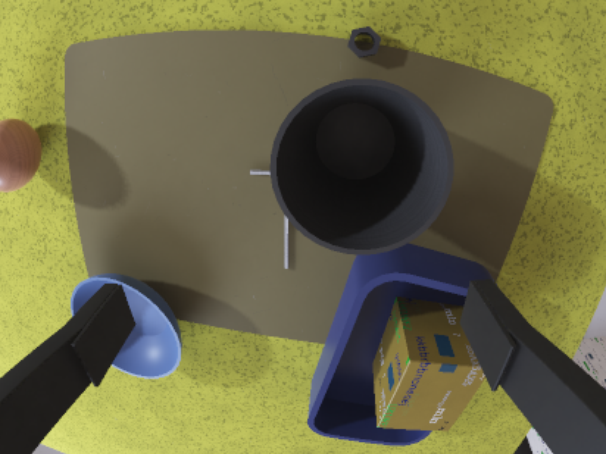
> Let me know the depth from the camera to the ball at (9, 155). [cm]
20.9 centimeters, roughly.
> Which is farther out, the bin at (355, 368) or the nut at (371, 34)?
The bin is the farther one.
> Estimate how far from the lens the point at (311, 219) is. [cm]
Close to 18.2 centimeters.
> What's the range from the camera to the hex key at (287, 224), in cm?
26.5 centimeters or so.
